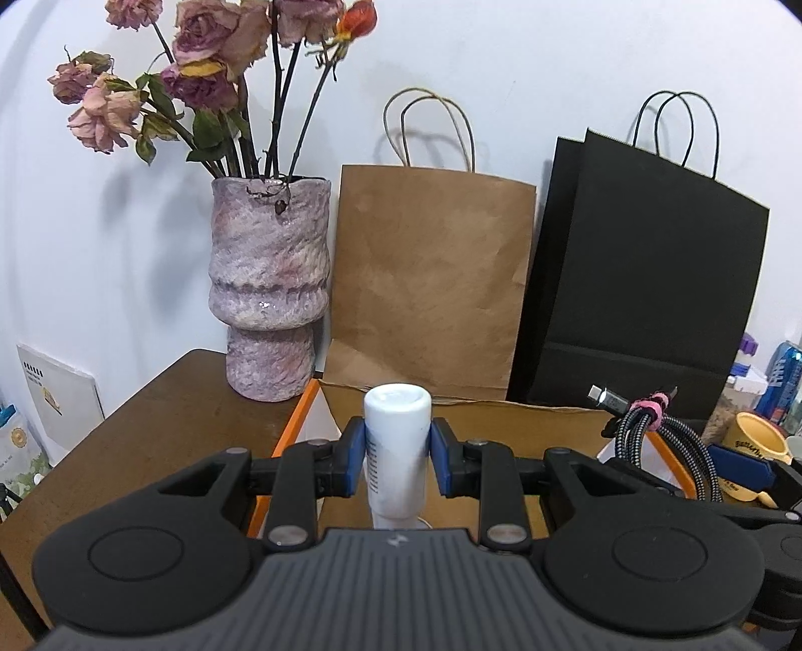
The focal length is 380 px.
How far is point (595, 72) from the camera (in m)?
0.31
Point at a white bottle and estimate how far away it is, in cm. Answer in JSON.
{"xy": [396, 450], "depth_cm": 13.6}
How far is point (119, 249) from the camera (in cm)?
48.0
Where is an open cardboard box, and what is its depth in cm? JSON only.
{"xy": [501, 415], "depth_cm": 33.4}
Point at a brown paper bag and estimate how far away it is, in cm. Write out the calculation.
Location: (430, 280)
Edges: (336, 232), (528, 253)
Span in the image = √((528 − 336)² + (253 − 232)²) = 193 px
True span ≈ 20.2 cm
Distance from the camera = focal length × true span / span in the image = 380 × 20.2 / 193 = 39.8 cm
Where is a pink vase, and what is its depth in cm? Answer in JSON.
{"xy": [270, 296], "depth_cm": 34.1}
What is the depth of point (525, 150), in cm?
36.6
